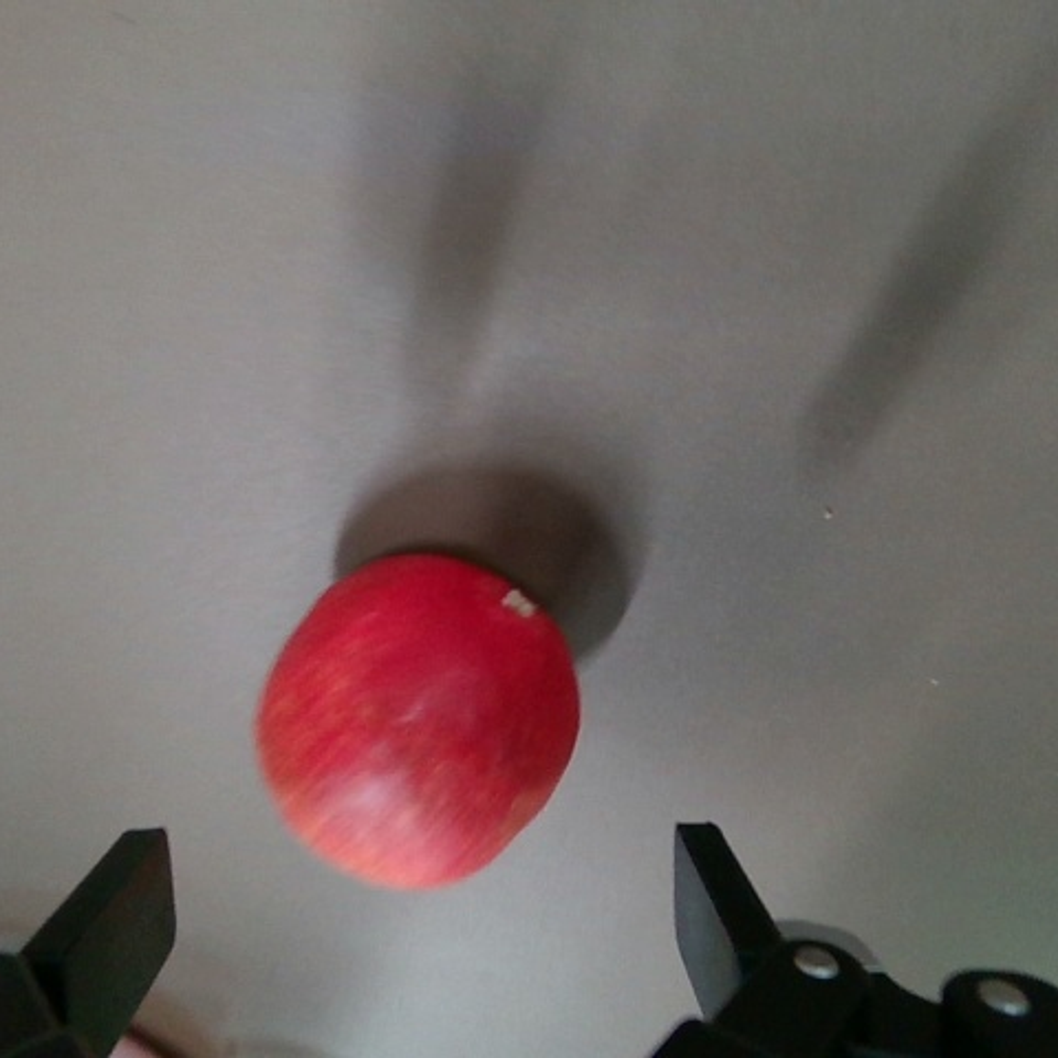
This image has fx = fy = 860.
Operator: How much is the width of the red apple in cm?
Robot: 6.9cm
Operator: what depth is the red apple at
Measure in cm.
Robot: 18.1cm
